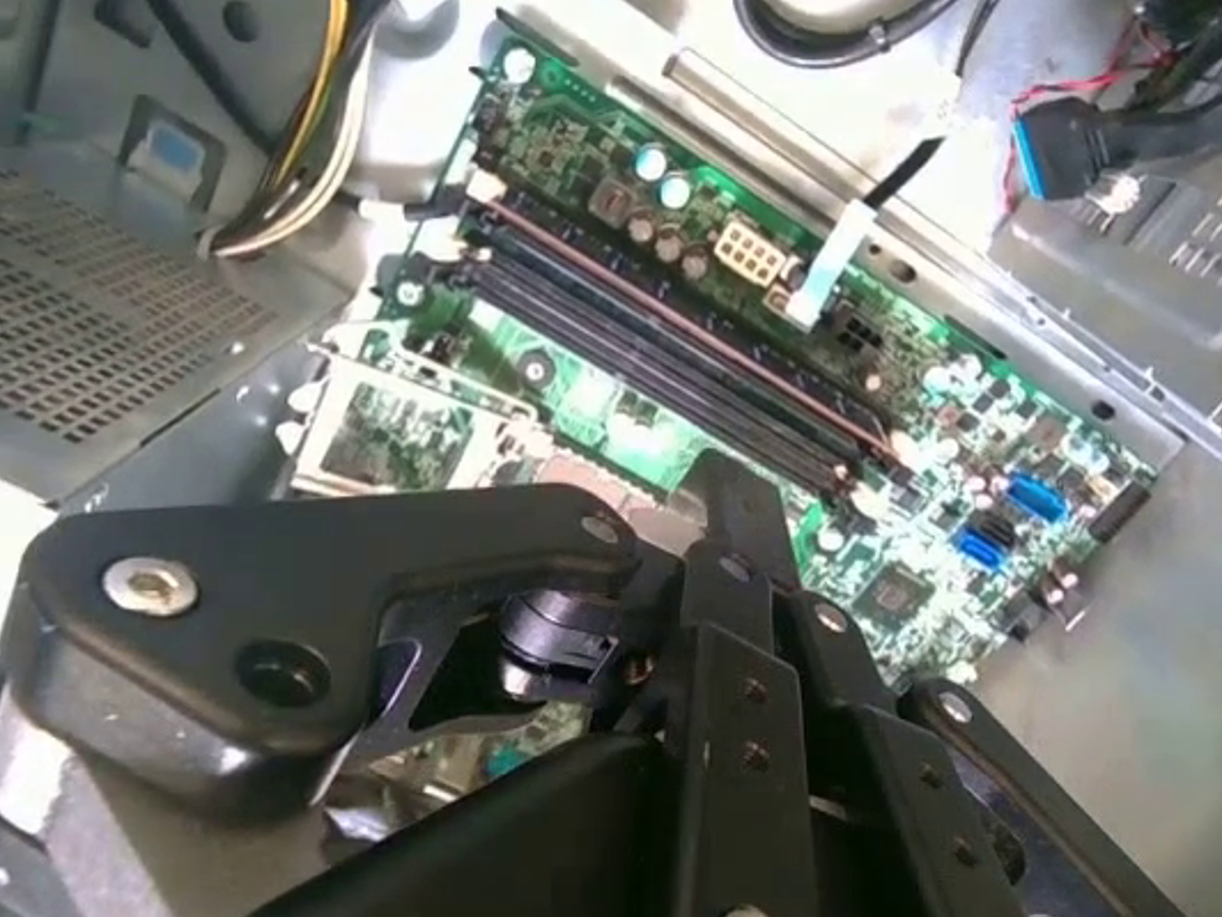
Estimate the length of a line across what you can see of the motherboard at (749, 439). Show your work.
Actual size ≈ 24.4 cm
Edges: (404, 257), (1081, 614)
Size in pixels = √((1081 - 404)² + (614 - 257)²) = 765 px
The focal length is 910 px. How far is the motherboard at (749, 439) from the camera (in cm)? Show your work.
Depth = focal length · actual size / size in pixels = 910 · 24.4 / 765 = 29.0 cm
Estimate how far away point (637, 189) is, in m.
0.26
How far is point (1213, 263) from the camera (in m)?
0.17
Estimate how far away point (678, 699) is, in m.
0.09
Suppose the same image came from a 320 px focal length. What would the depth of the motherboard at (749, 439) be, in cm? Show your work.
Depth = focal length · actual size / size in pixels = 320 · 24.4 / 765 = 10.2 cm
